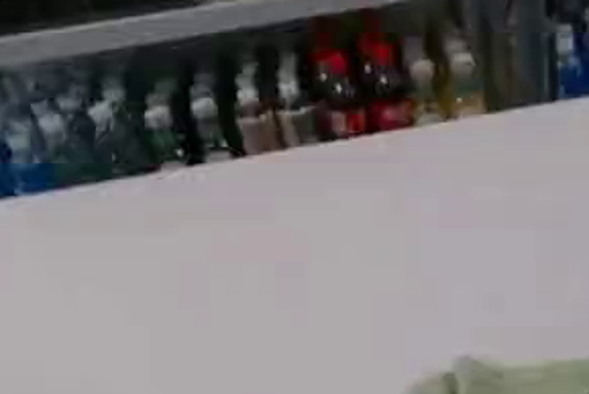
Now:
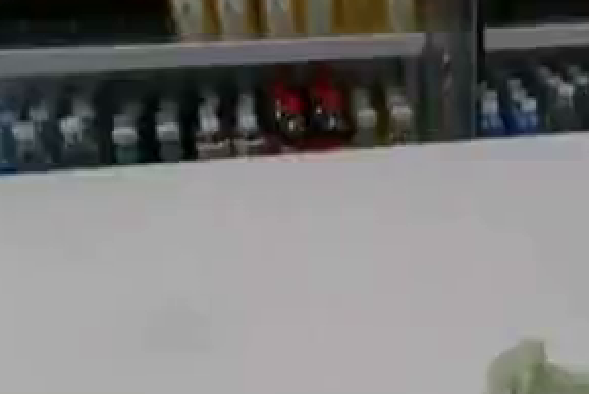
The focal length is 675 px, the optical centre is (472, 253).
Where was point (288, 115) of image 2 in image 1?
[334, 76]
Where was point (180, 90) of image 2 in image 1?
[215, 58]
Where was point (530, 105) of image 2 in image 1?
out of view
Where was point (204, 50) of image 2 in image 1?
[233, 10]
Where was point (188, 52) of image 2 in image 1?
[215, 14]
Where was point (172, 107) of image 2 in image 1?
[206, 78]
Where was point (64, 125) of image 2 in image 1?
[93, 112]
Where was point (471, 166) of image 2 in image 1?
[562, 144]
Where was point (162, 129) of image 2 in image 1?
[197, 106]
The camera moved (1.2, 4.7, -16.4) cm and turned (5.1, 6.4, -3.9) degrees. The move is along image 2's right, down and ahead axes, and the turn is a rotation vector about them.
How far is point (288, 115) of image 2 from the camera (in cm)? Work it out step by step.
Match in image 1: (334, 76)
Lens distortion: small
Corrected for the turn = (334, 76) rotated by (-5.1, -6.4, 3.9) degrees = (268, 123)
Disparity in x = 268 - 288 = -20 px
Pixels from centre = 268 - 472 = -204 px
Depth = (focal length · move right - pixels from centre · move ahead) / disparity = (675 · 1.2 - (-204) · (-16.4)) / (-20) = (810 - 3345.6) / (-20) = -2535.6 / (-20) = 126.8 cm
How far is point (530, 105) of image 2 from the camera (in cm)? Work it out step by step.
Match in image 1: out of view, so can't triangulate
Depth ≈ 139.4 cm
